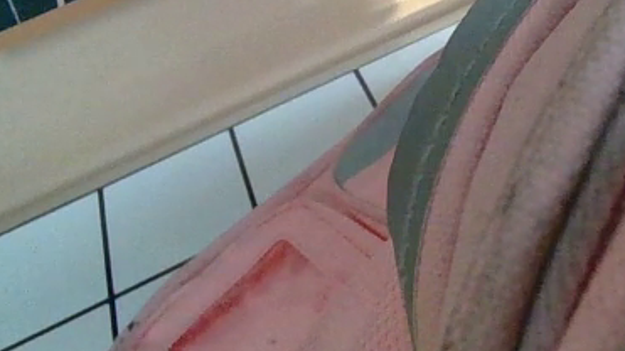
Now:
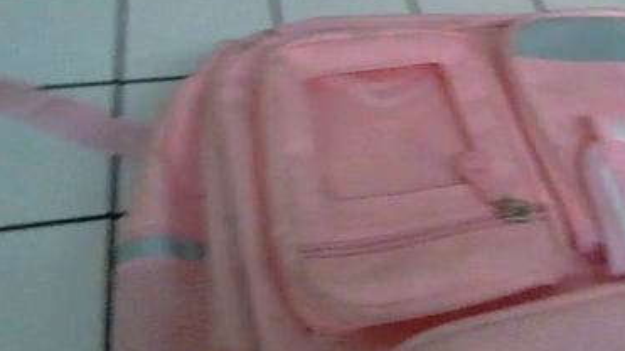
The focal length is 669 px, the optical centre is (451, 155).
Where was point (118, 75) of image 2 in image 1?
[111, 290]
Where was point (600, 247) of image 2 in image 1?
out of view
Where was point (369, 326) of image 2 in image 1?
out of view
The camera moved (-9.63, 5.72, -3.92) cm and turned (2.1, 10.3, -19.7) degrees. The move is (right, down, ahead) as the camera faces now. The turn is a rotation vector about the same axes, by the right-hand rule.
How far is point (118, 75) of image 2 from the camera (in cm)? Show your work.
Same point in image 1: (111, 290)
Lens distortion: small
With the camera's turn undone = (111, 290) rotated by (-2.1, -10.3, 19.7) degrees = (-93, 172)
Parallax in x = -93 - 118 = -211 px
Pixels from centre = -93 - 451 = -544 px
Depth = (focal length · move right - pixels from centre · move ahead) / parallax = (669 · (-9.63) - (-544) · (-3.92)) / (-211) = (-6442.47 - 2132.48) / (-211) = -8574.95 / (-211) = 40.6 cm
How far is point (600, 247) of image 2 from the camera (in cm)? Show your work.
Same point in image 1: out of view, so can't triangulate
Estimated depth ≈ 27.7 cm
